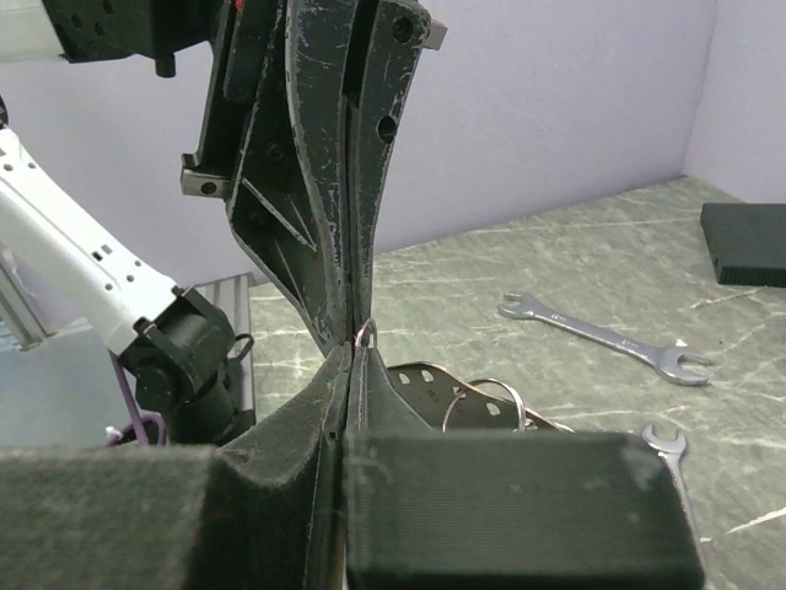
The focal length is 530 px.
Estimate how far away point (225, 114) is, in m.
0.201
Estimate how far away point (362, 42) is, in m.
0.173
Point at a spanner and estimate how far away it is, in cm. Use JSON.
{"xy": [522, 307], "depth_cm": 61.9}
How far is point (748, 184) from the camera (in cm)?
74.2
